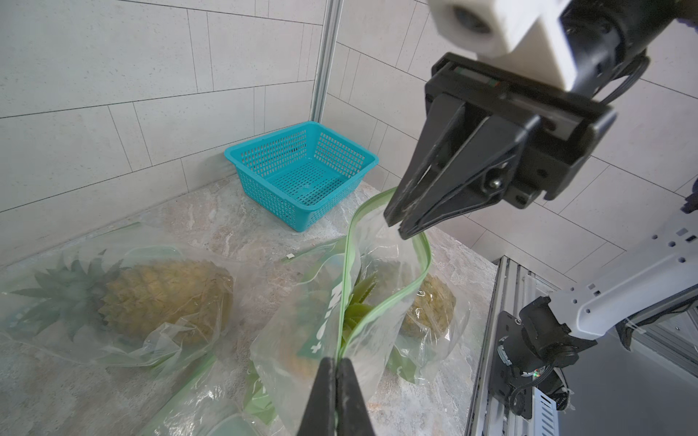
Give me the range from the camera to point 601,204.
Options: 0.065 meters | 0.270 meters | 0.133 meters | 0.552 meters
0.552 meters
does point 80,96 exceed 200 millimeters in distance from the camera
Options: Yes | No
Yes
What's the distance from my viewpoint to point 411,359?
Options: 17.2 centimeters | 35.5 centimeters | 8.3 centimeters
35.5 centimeters
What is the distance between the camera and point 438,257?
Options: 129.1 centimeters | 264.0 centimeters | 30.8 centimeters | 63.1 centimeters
63.1 centimeters
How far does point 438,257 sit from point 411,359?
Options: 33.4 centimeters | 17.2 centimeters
33.4 centimeters
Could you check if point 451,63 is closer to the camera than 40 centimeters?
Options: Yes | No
Yes
